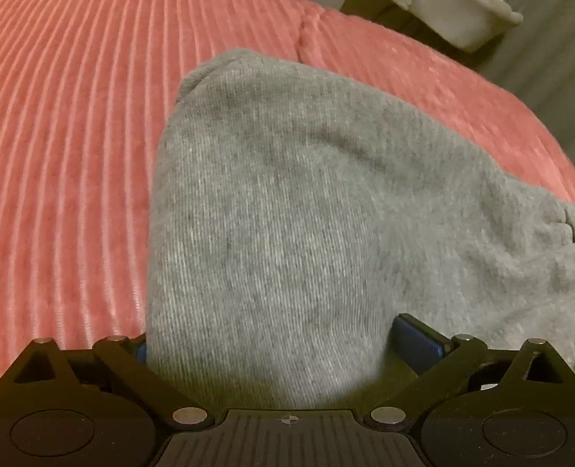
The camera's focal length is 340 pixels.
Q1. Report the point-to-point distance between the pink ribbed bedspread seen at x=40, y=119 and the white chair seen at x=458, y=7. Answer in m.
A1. Approx. 1.458 metres.

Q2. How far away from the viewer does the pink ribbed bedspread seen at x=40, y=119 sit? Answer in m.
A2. Approx. 0.178 metres.

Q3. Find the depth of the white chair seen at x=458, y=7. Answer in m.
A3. Approx. 1.020 metres.

